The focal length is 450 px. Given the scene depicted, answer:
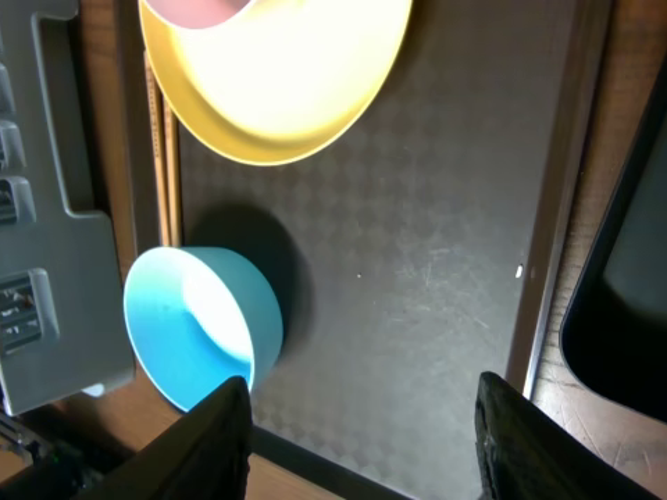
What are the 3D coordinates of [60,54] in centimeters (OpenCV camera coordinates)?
(-20.8, -14.9, 35.1)

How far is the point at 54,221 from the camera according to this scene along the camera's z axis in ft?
1.174

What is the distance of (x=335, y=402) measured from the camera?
1.002 feet

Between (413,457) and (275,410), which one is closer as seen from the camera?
(413,457)

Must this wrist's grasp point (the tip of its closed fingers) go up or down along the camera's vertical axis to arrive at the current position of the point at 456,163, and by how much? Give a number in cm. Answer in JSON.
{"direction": "up", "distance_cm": 7.8}

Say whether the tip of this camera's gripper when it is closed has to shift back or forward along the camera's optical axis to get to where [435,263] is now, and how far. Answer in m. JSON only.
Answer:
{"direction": "forward", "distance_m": 0.149}

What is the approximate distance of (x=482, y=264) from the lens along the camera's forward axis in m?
0.230

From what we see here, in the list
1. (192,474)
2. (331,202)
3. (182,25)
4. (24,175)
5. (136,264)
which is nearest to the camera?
(192,474)

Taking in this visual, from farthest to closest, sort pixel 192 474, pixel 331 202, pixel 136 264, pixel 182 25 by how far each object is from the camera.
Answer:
1. pixel 136 264
2. pixel 331 202
3. pixel 182 25
4. pixel 192 474

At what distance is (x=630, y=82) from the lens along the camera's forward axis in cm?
17.8

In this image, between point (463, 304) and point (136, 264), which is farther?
point (136, 264)

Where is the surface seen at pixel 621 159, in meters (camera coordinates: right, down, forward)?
(0.124, -0.039, 0.186)

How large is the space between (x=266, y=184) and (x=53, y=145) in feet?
0.601

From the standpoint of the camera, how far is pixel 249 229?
1.018ft

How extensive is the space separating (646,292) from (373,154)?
0.148m

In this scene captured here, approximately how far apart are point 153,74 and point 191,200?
0.297 ft

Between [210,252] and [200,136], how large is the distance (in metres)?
0.074

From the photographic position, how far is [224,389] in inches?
3.37

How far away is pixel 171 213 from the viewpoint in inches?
13.46

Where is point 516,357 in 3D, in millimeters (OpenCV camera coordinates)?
(96, 56, 231)

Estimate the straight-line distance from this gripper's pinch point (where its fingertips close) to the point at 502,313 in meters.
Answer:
0.160

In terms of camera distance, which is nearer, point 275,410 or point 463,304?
point 463,304

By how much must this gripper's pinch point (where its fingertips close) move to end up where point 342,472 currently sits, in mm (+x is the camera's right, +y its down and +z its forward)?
(3, 123, 223)

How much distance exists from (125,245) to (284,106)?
0.680 ft

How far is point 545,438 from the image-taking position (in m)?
0.065

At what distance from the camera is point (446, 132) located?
0.736 feet

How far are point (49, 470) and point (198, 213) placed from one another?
367 millimetres
